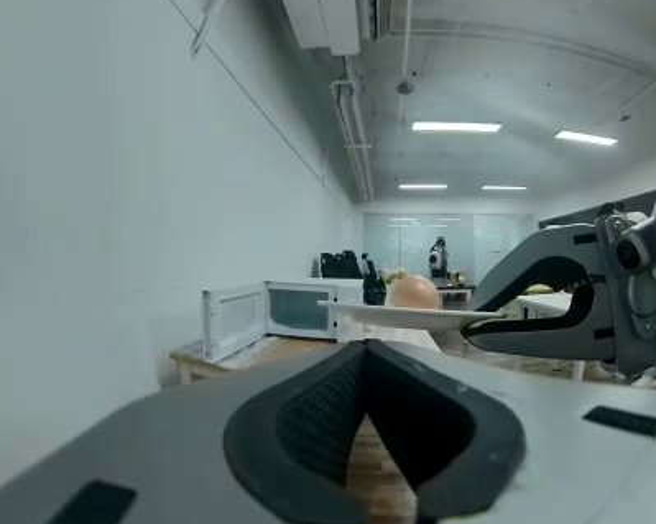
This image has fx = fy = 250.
Q1. Which is closer: the point at column 235, row 122, the point at column 336, row 133?
A1. Closer: the point at column 235, row 122

Q2. In this picture, how far from the camera is the point at column 467, row 235 (metres)?
A2. That's 4.77m.

Q3. the point at column 505, row 165 vs the point at column 127, row 270, which is further away
A3. the point at column 505, row 165

Q4. For this image, determine the depth of the point at column 308, row 329. I need it in metres.
A4. The camera is 1.13m from the point at column 308, row 329.

Q5. Tell me the distance from the viewpoint to the point at column 383, row 97. I need it in metres.
A5. I'd say 3.06m.

